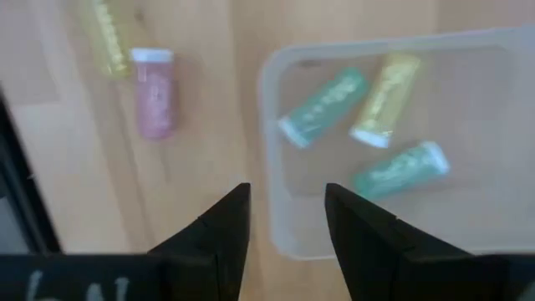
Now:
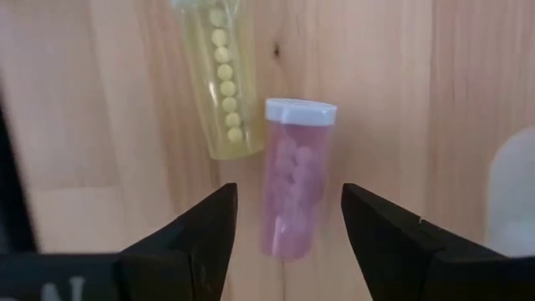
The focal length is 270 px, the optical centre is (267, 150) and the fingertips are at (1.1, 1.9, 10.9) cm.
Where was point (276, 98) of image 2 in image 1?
[138, 47]
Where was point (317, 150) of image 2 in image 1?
[164, 75]
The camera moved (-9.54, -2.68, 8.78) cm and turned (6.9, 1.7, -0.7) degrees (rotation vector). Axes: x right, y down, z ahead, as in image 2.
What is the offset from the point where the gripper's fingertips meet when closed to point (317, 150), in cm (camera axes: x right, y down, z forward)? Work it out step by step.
Match in image 1: (164, 75)
Lens distortion: small
With the camera's turn undone = (164, 75) rotated by (-6.9, -1.7, 0.7) degrees = (158, 107)
Disparity in x = 158 − 317 = -159 px
Pixels from centre = 158 − 267 = -109 px
Depth = (focal length × move right − pixels from centre × move ahead) / disparity = (270 × (-9.54) − (-109) × 8.78) / (-159) = (-2575.8 − (-957.02)) / (-159) = -1618.78 / (-159) = 10.2 cm
Right of the camera = (x − centre x) × depth / focal length = (317 − 267) × 10.2 / 270 = 1.9 cm
Down from the camera = (y − centre y) × depth / focal length = (150 − 150) × 10.2 / 270 = 0.0 cm
From the fingertips = (right, down, depth) − fingertips = (1.9, 0.0, 10.2) − (1.1, 1.9, 10.9) = (0.8, -1.9, -0.7) cm
Would the fingertips close on that exact spot? no
